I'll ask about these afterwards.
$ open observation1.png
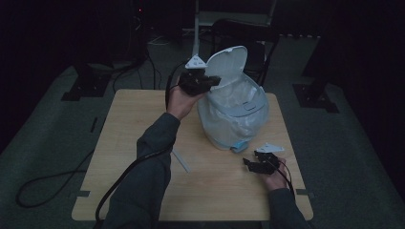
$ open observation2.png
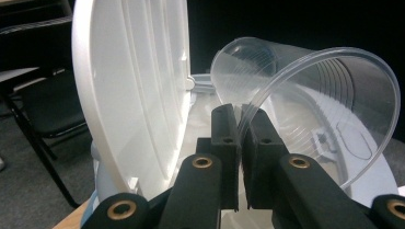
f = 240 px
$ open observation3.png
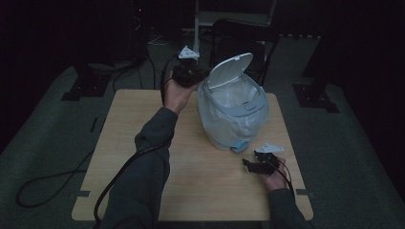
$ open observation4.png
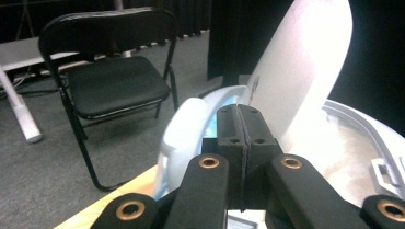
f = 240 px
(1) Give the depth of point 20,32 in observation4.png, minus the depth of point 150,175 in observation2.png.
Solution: 136.7 cm
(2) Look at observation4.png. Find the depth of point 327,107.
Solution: 25.1 cm
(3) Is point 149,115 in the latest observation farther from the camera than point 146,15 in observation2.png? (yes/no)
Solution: yes
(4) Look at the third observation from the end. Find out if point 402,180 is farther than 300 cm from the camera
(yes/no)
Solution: no
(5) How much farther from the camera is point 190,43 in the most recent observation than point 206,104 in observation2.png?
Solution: 206.4 cm
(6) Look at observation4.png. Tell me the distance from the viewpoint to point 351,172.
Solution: 22.8 cm
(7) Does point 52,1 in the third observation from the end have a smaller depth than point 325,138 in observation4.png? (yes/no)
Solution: no
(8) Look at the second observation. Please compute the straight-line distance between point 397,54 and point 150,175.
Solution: 128.0 cm
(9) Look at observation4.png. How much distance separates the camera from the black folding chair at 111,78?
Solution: 104.6 cm
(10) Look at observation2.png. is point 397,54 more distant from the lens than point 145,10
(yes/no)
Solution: yes
